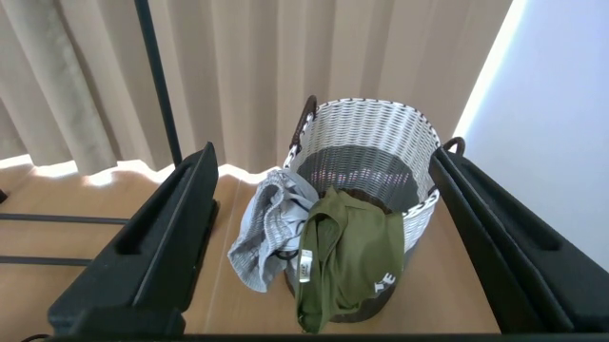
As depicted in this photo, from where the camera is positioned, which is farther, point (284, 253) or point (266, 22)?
point (266, 22)

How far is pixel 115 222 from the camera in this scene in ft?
3.330

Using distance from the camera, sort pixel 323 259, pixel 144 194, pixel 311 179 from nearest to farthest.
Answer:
pixel 323 259, pixel 311 179, pixel 144 194

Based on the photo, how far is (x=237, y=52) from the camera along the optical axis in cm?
92.3

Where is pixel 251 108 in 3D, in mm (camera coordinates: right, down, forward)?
(-181, -215, 1047)

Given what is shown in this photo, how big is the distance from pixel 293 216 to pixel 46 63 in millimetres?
950

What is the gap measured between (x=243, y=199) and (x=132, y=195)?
0.408 m

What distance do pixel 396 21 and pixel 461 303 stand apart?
810 millimetres

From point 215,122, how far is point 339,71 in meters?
0.461

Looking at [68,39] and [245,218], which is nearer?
[245,218]

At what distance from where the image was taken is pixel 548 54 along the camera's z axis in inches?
30.08

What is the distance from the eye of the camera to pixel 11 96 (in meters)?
0.991

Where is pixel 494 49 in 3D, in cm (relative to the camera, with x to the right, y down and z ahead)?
(57.8, -37.4, 93.4)

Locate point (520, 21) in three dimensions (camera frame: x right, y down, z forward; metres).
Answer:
(0.604, -0.422, 0.854)

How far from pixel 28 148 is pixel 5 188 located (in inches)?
6.64

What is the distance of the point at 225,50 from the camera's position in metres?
0.921

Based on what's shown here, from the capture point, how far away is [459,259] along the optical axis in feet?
3.129

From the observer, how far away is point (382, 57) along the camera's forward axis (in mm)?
937

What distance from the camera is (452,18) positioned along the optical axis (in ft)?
2.848

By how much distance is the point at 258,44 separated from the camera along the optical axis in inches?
35.76

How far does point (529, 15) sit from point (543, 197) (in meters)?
0.489

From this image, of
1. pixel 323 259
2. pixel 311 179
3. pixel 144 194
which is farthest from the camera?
pixel 144 194

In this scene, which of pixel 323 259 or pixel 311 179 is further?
pixel 311 179
